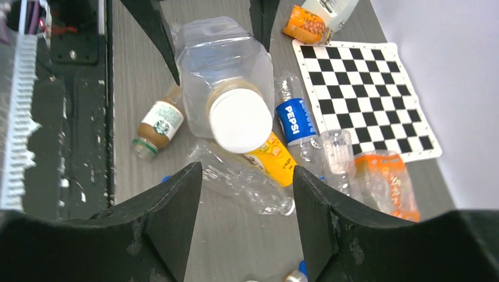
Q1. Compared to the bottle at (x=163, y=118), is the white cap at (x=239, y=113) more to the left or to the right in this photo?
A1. Right.

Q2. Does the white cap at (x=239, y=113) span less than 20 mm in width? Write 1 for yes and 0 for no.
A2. 0

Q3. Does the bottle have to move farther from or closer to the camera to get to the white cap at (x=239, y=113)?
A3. Closer.

